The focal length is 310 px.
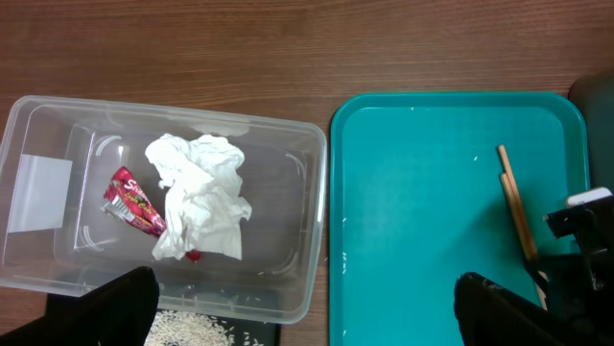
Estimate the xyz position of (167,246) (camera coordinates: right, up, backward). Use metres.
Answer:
(-0.150, -0.077, -0.330)

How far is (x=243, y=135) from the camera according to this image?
364mm

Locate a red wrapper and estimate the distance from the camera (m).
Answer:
(134, 201), 0.352 m

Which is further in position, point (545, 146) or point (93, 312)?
point (545, 146)

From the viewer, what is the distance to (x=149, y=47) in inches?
16.49

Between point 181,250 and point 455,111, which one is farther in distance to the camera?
point 455,111

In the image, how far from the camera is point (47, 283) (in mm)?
306

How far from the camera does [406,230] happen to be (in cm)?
37.9

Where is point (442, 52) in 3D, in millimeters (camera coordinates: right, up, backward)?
(174, 157, -401)

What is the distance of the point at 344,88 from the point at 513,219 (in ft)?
0.86

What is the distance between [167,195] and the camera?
0.33m

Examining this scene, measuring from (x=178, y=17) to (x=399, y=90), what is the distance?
0.31 meters

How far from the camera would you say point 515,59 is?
397mm

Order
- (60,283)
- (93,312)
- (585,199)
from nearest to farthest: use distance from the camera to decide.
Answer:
(93,312) → (585,199) → (60,283)

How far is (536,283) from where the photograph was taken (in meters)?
0.34

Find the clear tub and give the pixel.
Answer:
(317, 231)

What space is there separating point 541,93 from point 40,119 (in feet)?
1.89

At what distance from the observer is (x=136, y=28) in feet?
1.39

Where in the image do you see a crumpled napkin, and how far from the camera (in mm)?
(196, 196), 326 mm

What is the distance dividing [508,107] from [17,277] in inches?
22.85
